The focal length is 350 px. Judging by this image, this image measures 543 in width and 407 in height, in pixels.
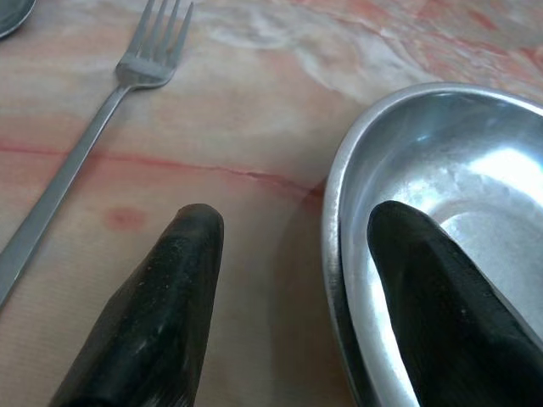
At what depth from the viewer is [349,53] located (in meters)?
0.209

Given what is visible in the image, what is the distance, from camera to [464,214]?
160mm

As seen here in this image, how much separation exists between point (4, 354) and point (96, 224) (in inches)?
1.73

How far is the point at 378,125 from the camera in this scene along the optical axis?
0.136 m

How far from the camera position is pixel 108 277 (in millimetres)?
110

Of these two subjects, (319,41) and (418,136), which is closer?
(418,136)

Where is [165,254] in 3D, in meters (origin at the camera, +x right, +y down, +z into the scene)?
(-0.023, 0.011, 0.070)

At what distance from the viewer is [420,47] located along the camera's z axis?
0.770 feet

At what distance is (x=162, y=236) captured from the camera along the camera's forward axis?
0.080m

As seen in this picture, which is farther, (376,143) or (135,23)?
(135,23)

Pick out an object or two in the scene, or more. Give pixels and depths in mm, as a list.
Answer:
- fork (127, 84): 151 mm
- plate (442, 195): 160 mm

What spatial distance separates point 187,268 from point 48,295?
6.5 cm

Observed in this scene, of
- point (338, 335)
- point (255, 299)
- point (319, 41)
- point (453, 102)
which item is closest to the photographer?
point (338, 335)

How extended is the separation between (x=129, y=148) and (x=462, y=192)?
0.154 meters

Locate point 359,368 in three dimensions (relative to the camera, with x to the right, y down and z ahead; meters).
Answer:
(0.021, 0.040, 0.082)

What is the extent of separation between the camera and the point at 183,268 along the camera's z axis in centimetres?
6.7

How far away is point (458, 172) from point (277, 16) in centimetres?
14.0

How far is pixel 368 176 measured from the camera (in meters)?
0.137
